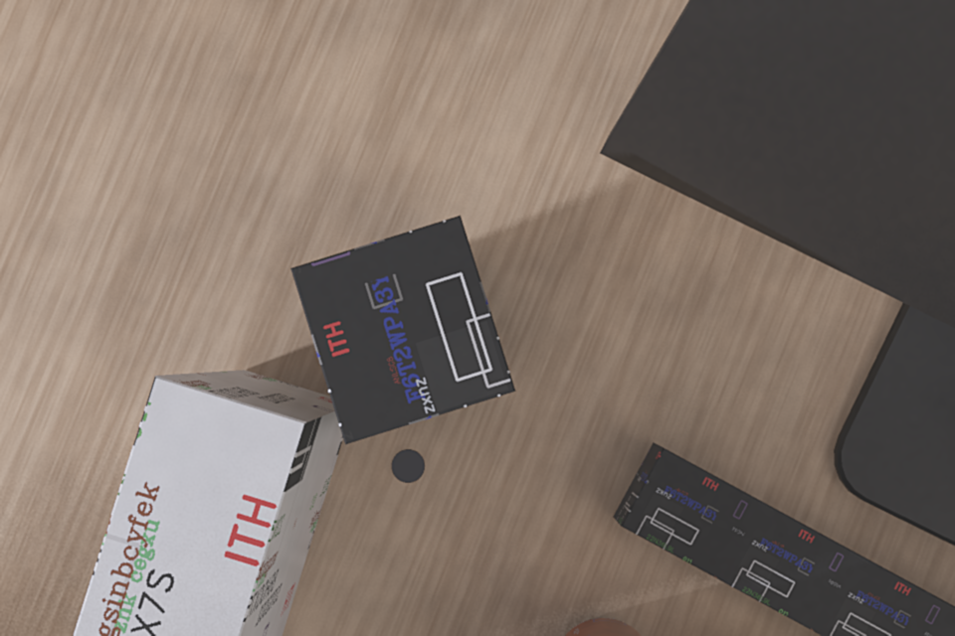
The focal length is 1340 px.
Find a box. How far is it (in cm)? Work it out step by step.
Position in the image: (403, 329)
Edge pixels: (375, 241), (430, 418)
Apparent span = sqrt((430 - 375)^2 + (418 - 241)^2) = 185 px
True span ≈ 7.2 cm
Depth = focal length * true span / apparent span = 1340 * 7.2 / 185 = 52.2 cm
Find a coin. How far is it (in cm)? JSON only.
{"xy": [408, 465], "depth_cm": 71.7}
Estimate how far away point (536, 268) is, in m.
0.722
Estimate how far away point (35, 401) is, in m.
0.720
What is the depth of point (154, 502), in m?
0.519
